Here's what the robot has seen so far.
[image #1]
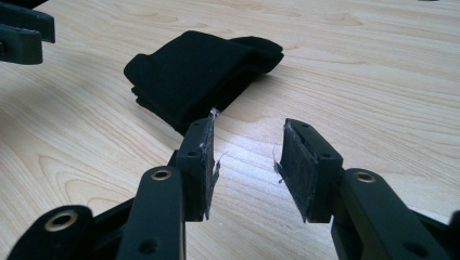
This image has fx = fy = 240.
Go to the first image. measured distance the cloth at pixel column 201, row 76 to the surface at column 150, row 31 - 18 cm.
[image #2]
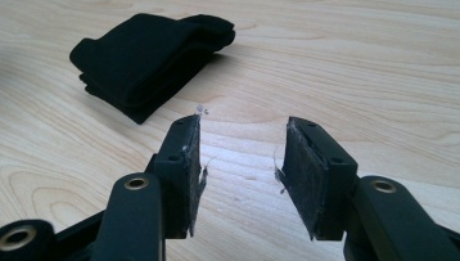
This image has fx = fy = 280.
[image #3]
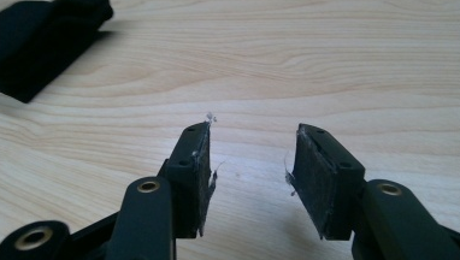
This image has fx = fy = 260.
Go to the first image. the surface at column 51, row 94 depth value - 25 cm.
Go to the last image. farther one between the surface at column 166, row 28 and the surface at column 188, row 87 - The surface at column 166, row 28.
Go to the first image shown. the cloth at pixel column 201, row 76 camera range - 18 cm.
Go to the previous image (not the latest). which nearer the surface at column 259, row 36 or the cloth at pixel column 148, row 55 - The cloth at pixel column 148, row 55.
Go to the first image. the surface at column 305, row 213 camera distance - 8 cm.
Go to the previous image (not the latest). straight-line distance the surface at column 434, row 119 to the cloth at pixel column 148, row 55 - 20 cm.
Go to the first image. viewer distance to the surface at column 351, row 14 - 26 cm.
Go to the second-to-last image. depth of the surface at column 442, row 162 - 16 cm.
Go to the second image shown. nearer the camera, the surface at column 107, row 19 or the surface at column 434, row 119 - The surface at column 434, row 119.
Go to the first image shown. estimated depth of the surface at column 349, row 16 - 26 cm.
